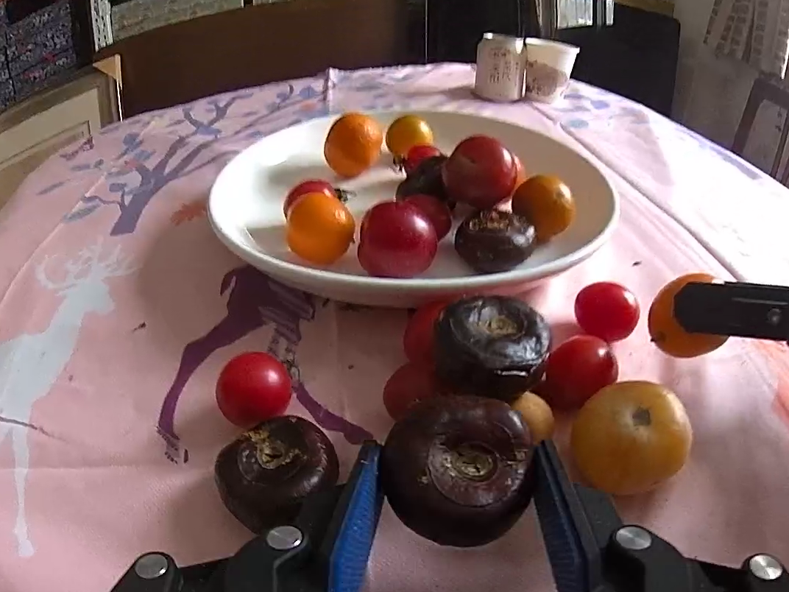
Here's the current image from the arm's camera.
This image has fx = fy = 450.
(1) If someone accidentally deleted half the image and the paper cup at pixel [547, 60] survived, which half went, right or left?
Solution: left
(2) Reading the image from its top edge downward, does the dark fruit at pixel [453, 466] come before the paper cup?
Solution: no
